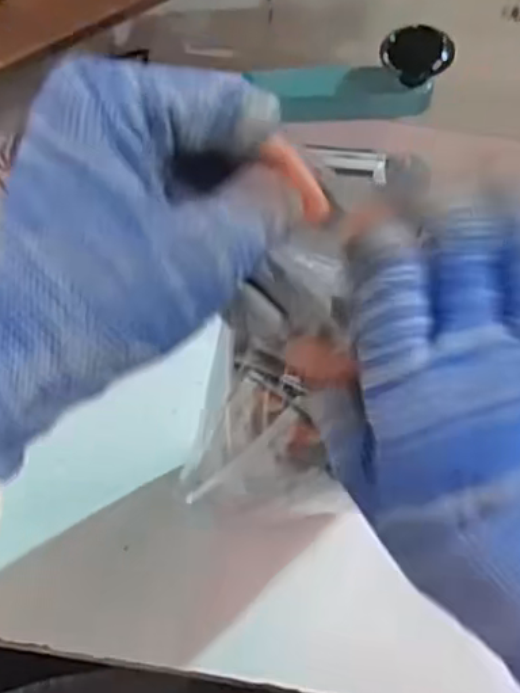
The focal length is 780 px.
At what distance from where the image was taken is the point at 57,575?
510 millimetres

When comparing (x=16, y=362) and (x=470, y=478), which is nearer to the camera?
(x=16, y=362)

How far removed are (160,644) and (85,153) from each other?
0.397 meters

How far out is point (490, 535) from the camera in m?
0.232

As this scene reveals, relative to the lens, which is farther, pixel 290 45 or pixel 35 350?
pixel 290 45

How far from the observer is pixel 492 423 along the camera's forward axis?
23.0 cm

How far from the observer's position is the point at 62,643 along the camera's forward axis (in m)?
0.496

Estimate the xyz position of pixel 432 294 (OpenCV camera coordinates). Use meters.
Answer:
(0.052, -0.015, 0.238)

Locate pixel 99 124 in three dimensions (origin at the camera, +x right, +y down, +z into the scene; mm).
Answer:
(-40, -55, 193)

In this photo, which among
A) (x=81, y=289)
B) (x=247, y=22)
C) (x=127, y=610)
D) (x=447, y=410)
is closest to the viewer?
(x=81, y=289)

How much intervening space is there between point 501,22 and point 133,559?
1.670 feet

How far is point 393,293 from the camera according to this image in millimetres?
239

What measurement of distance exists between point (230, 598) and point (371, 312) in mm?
336

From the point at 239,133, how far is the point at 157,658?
39.4 centimetres

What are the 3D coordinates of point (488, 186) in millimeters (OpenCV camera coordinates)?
(206, -144, 726)

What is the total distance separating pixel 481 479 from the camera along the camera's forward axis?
0.758 ft

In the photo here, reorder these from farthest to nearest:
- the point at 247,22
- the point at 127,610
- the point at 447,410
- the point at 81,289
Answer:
the point at 247,22
the point at 127,610
the point at 447,410
the point at 81,289

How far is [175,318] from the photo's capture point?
19.5 cm

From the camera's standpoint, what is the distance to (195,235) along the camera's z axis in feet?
0.633

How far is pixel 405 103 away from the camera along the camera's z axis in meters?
0.545

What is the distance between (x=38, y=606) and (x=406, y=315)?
37.1 centimetres

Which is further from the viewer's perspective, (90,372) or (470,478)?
(470,478)

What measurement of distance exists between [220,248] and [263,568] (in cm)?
37.4
